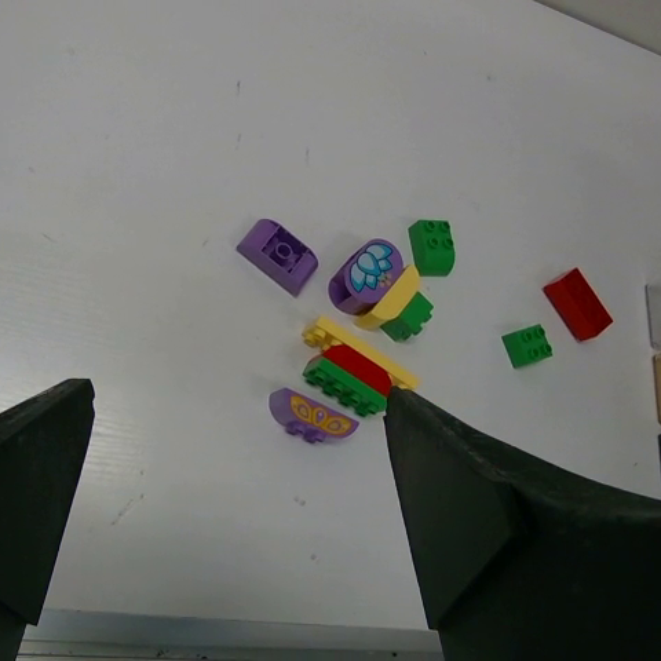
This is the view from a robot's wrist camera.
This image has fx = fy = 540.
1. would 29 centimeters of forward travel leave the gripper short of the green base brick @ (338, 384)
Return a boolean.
False
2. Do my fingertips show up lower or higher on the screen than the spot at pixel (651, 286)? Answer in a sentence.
In the image, the fingertips appear lower than the spot at pixel (651, 286).
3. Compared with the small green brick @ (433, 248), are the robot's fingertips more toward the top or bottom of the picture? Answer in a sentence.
The robot's fingertips are closer to the bottom edge than the small green brick @ (433, 248).
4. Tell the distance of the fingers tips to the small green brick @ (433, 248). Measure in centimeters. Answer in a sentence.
From the end effector fingertips to the small green brick @ (433, 248) it is 37.8 centimeters.
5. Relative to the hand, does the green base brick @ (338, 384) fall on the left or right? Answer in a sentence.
The green base brick @ (338, 384) lies to the gripper's right.
